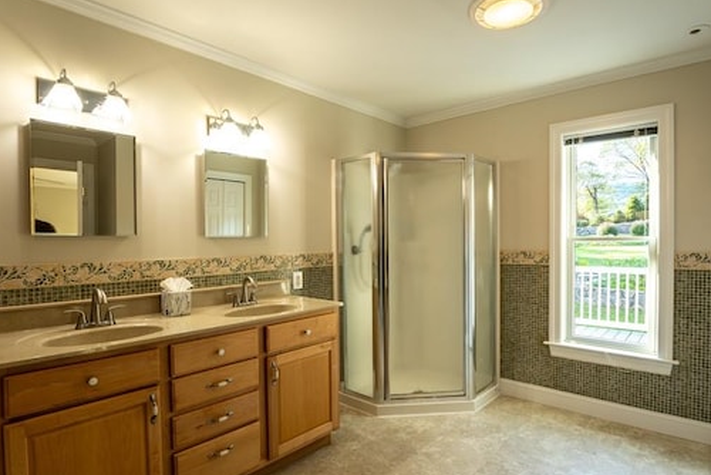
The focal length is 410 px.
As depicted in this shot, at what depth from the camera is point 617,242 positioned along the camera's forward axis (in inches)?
109

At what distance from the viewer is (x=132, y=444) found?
1.66 m

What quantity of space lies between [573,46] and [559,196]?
3.34 ft

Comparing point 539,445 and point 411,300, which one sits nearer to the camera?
point 539,445

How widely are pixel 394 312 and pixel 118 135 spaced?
2049mm

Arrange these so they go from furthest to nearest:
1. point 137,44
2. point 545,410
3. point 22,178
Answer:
point 545,410 > point 137,44 > point 22,178

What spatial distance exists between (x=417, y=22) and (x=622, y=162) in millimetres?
1733

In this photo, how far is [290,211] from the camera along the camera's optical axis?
3014 millimetres

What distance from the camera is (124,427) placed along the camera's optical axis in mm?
1641

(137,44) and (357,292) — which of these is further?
(357,292)

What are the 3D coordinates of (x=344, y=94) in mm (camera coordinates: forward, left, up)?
(3352, 71, 1124)

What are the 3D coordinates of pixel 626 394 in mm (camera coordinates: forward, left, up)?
(2636, -1871, -1084)

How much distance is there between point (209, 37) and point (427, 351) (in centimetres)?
259

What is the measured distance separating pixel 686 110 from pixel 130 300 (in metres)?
3.44

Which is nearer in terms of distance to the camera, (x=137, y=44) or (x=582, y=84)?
(x=137, y=44)

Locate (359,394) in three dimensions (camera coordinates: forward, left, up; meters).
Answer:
(3.07, -0.03, -1.21)

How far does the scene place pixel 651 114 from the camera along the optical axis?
2.59m

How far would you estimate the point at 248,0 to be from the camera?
6.92 feet

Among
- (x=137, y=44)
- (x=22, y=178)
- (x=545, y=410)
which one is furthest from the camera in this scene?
(x=545, y=410)

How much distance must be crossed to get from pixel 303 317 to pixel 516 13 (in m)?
1.95

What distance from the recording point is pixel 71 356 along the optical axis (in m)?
1.52

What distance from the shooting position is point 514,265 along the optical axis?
3.20 metres

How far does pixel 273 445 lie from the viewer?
211 cm
